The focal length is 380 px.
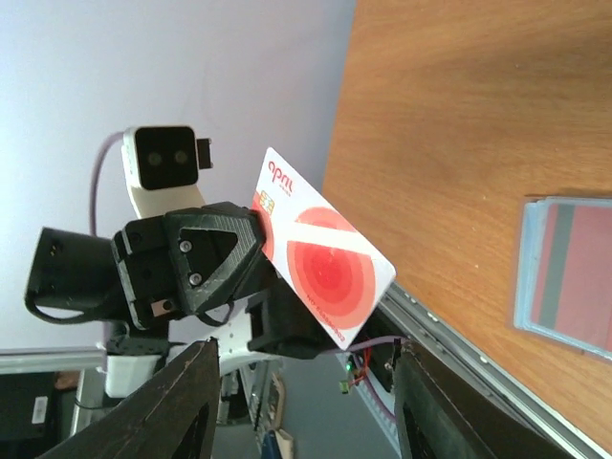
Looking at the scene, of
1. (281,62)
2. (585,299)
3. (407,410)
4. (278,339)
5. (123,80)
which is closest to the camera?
(407,410)

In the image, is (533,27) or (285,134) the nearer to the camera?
(533,27)

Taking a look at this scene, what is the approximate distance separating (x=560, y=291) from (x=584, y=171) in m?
0.08

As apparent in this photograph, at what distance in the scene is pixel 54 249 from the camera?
10.80 inches

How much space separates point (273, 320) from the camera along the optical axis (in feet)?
1.39

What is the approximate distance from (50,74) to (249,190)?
357mm

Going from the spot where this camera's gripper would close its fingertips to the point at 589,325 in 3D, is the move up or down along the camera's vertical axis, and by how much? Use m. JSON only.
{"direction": "down", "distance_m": 0.027}

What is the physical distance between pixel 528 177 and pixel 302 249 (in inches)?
8.55

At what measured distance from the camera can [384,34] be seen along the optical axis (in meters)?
0.51

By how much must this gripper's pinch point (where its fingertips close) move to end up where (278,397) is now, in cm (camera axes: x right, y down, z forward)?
(-5.1, 31.7, 67.4)

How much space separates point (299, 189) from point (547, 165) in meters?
0.21

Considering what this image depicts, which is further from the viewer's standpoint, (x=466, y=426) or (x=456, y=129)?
(x=456, y=129)

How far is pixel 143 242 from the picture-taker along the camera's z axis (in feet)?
0.75

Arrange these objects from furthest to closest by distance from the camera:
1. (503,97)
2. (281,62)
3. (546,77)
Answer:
1. (281,62)
2. (503,97)
3. (546,77)

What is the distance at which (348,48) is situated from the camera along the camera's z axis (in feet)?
2.01

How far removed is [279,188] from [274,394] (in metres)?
0.72

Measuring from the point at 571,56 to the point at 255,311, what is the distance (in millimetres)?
377

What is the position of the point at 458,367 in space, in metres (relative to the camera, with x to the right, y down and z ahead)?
(0.145, 0.132, 0.349)

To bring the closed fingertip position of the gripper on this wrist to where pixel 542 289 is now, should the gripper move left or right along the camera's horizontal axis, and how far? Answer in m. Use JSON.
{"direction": "right", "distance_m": 0.166}

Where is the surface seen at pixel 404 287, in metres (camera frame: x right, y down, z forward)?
(0.116, 0.069, 0.428)

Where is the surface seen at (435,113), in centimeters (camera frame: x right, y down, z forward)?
(14.0, -12.0, 39.8)

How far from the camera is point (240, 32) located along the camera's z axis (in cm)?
62.2

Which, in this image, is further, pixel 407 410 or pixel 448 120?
pixel 448 120

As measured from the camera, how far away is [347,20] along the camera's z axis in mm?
666

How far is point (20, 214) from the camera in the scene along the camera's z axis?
0.60 meters

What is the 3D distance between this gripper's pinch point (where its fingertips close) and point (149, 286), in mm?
168

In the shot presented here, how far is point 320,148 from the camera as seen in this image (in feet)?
2.39
